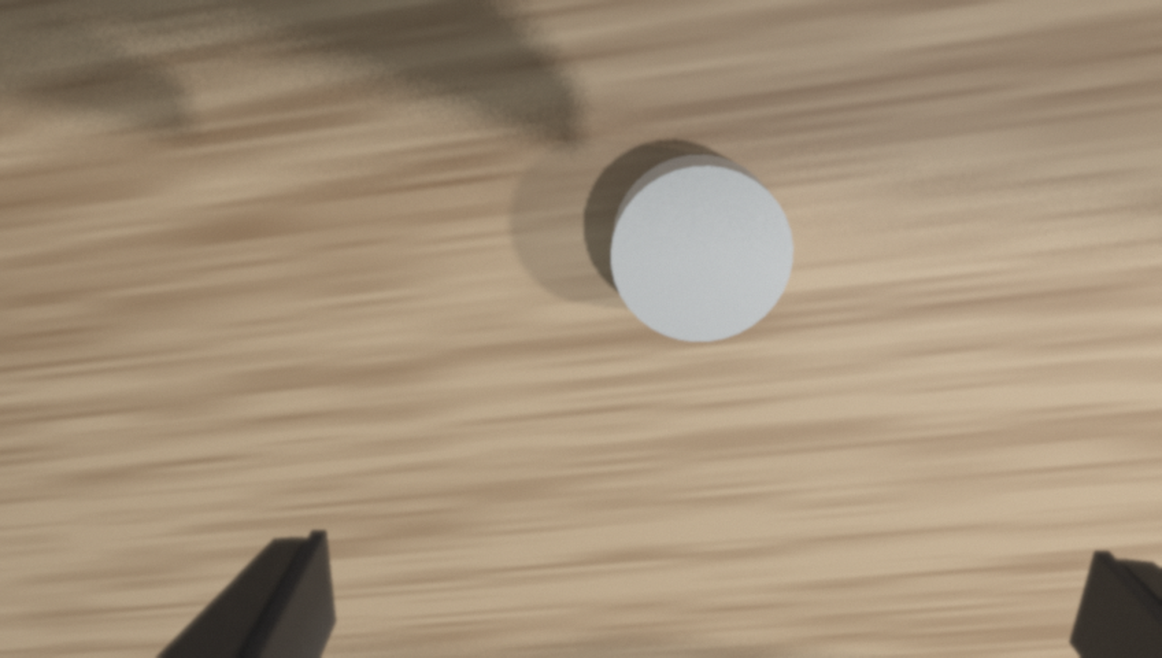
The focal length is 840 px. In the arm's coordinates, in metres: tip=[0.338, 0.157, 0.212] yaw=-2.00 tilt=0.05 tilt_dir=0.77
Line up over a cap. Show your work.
Cap: at (700, 248)
Spot straight below the gripper: (664, 252)
Gap right in the picture ~ 0.009 m
Gap up in the picture ~ 0.001 m
Picture right, in the arm's axes = (cos(yaw), sin(yaw)) = (cos(-2.00), sin(-2.00)) = (-0.416, -0.909)
Picture up, in the arm's axes = (-sin(yaw), cos(yaw)) = (0.909, -0.416)
Move = gap right * picture right + gap up * picture up = 0.009 * (-0.416, -0.909) + 0.001 * (0.909, -0.416) = (-0.003, -0.009) m
Goal = tip + move = (0.338, 0.157) + (-0.003, -0.009) = (0.335, 0.148) m
Length of the move = sqrt((-0.003)**2 + (-0.009)**2) = 0.009 m
Lined up already (within 0.02 m)? 0.009 < 0.02, so yes
